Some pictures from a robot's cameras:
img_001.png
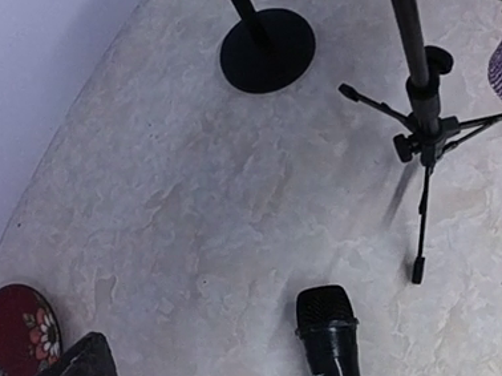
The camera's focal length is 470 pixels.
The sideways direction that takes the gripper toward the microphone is right.
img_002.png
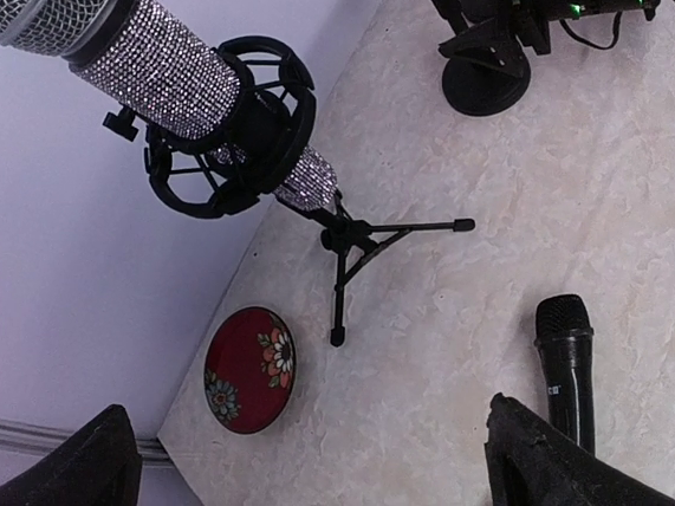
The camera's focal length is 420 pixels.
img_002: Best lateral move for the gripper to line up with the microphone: right.
